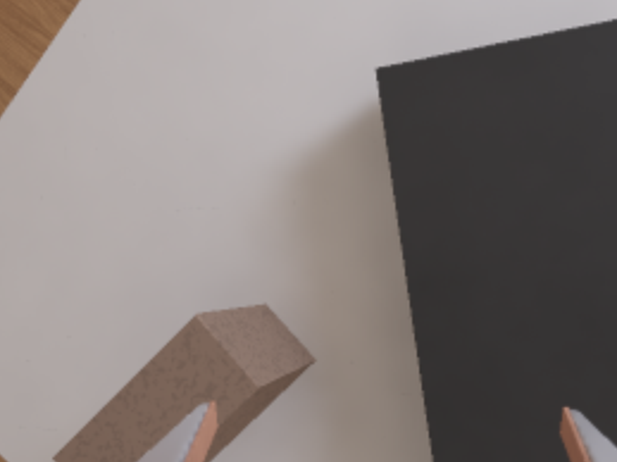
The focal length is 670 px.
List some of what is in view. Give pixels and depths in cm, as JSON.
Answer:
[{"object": "box", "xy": [558, 272], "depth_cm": 32.2}]

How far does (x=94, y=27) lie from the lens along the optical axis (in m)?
0.456

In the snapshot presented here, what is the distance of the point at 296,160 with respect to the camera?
41.1 centimetres

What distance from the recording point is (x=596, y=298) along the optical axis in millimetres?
316

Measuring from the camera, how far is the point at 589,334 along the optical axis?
1.036 feet

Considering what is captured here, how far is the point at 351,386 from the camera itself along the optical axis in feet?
1.290

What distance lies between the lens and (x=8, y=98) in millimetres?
1524

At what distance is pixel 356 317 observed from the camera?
15.55 inches
